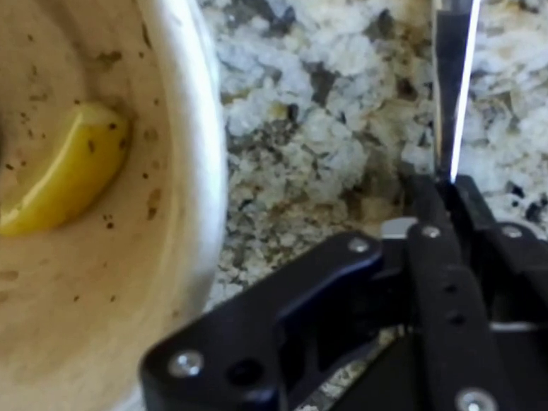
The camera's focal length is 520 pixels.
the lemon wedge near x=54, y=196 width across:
19 millimetres
